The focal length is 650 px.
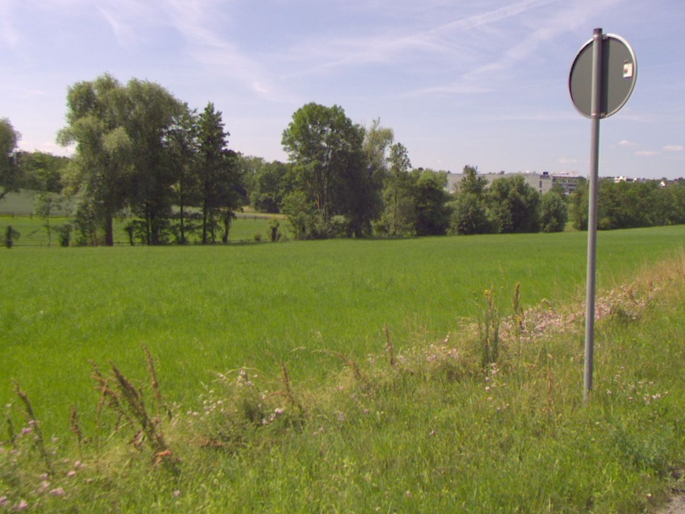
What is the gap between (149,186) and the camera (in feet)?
244

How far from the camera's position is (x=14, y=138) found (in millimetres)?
64842

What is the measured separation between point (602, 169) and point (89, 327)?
9203 mm

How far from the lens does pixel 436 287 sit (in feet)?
62.6

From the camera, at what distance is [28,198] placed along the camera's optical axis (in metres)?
64.3

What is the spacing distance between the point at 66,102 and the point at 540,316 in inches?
2931

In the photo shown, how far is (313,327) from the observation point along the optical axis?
39.1 feet

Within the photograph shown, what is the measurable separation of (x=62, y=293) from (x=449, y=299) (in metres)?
10.4

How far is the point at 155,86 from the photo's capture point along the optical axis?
72573mm

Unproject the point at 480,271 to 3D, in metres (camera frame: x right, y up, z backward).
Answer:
(5.47, -0.52, -25.98)

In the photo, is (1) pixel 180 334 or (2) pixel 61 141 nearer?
(1) pixel 180 334

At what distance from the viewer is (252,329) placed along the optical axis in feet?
36.9

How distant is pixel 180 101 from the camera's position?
7554cm

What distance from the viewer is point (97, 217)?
231 ft

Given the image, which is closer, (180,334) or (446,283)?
(180,334)

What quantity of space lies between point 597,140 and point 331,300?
11.3 meters

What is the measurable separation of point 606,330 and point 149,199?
7460cm

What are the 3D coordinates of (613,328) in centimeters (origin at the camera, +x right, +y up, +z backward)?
(319, -81, -779)

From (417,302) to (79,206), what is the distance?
63.9m

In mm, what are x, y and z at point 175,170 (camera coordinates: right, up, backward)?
(-20174, 10016, -77131)

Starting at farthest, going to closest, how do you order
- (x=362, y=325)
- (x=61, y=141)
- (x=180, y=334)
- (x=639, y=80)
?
(x=61, y=141), (x=362, y=325), (x=180, y=334), (x=639, y=80)

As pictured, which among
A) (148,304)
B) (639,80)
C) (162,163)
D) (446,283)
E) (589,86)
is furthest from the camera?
(162,163)

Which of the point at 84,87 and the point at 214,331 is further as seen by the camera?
the point at 84,87
